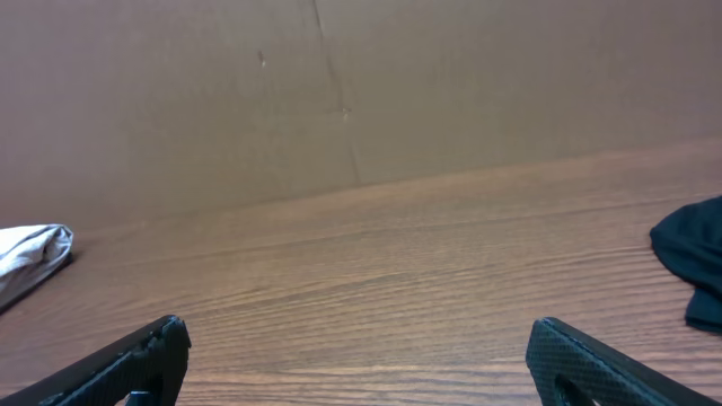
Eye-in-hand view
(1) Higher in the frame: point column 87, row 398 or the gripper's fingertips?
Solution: the gripper's fingertips
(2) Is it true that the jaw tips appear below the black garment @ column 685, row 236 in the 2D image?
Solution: yes
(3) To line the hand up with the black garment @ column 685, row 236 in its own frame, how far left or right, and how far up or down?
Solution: right: 311 mm, down: 103 mm
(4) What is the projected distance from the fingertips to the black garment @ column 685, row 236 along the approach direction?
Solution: 231 mm
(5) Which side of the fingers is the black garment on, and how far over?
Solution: right: 311 mm
